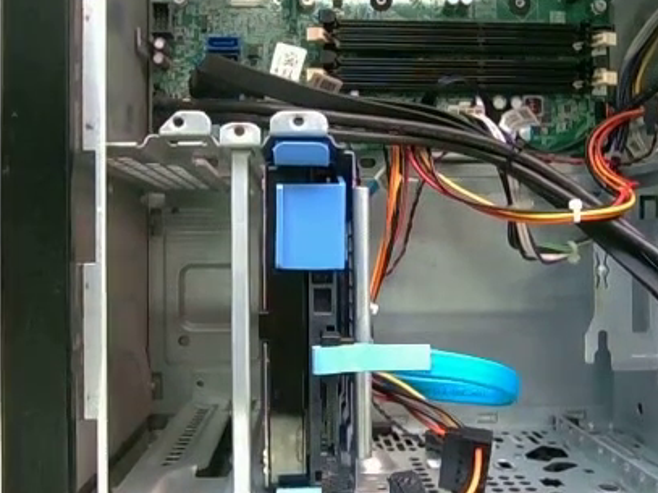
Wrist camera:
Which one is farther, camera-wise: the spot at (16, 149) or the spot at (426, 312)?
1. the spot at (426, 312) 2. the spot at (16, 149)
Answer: 1
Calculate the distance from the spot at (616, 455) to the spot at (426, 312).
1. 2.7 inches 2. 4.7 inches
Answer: 2
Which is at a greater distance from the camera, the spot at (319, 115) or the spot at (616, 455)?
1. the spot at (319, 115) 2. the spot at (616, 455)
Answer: 2
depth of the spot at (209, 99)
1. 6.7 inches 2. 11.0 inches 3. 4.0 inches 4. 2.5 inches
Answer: 2
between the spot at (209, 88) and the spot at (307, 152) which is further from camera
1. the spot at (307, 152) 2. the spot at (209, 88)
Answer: 2
